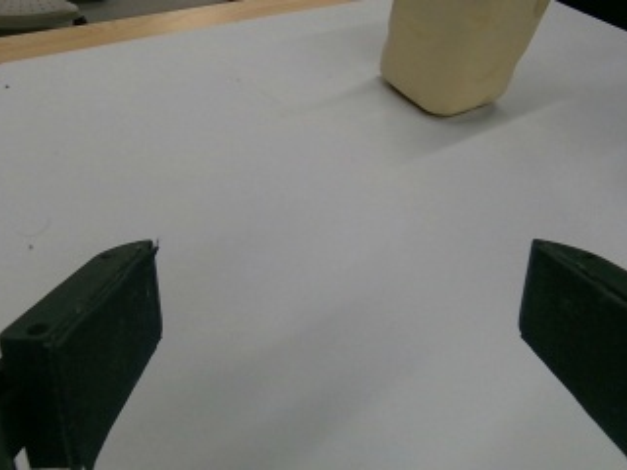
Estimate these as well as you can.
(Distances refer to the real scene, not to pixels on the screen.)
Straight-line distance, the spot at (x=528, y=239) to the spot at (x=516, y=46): 14.3 centimetres.
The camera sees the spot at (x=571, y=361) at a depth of 8.3 centimetres.
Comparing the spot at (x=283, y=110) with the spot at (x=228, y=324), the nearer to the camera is the spot at (x=228, y=324).
